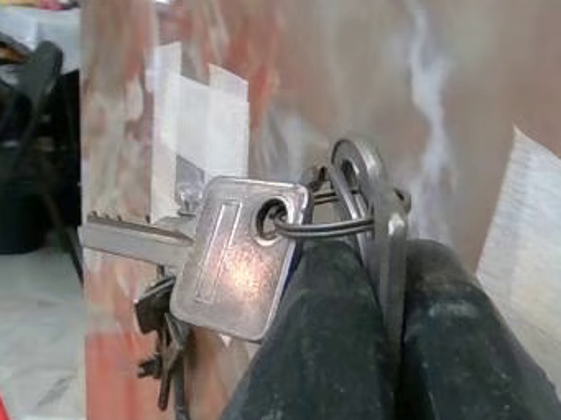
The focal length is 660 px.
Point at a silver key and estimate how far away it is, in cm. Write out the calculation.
Pixel: (227, 292)
Endpoints: (215, 330), (263, 181)
Apparent span = √((263 − 215)² + (330 − 181)²) = 157 px
Actual span ≈ 2.6 cm
Depth = focal length × actual span / apparent span = 660 × 2.6 / 157 = 10.9 cm
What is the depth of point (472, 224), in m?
0.156
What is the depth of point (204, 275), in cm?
11.1
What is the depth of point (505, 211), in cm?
14.6
